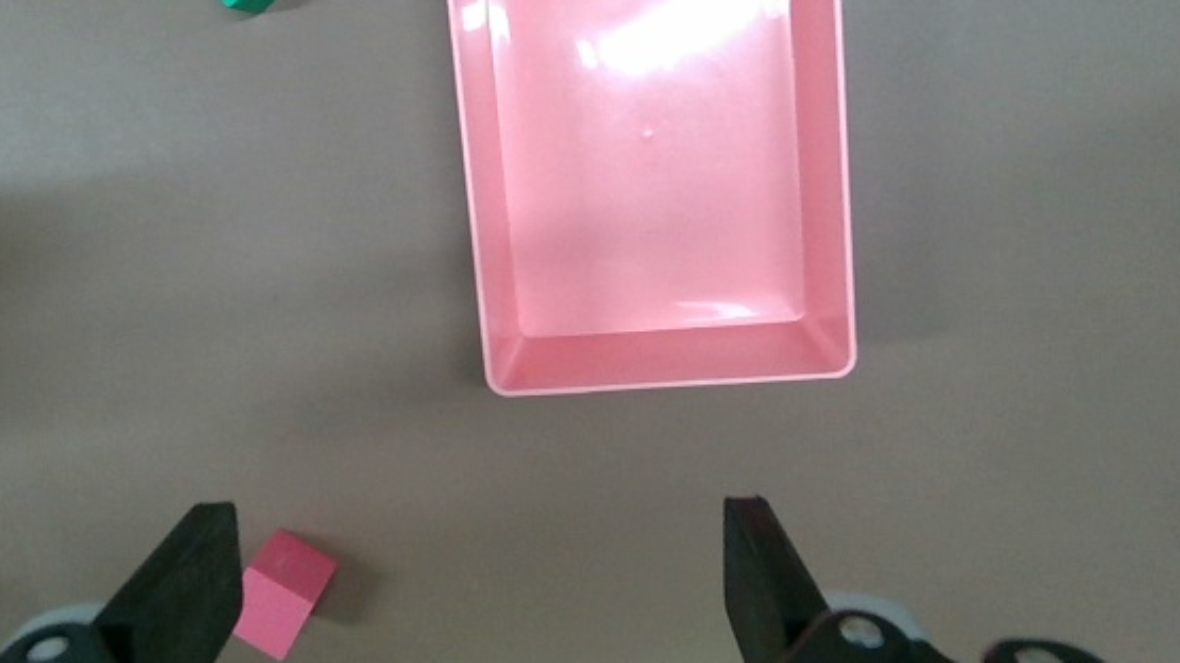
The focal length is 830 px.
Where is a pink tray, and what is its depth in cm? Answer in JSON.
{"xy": [647, 39], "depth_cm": 60.8}
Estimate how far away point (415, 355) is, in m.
0.664
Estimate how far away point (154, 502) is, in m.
0.709
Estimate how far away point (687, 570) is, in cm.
66.9
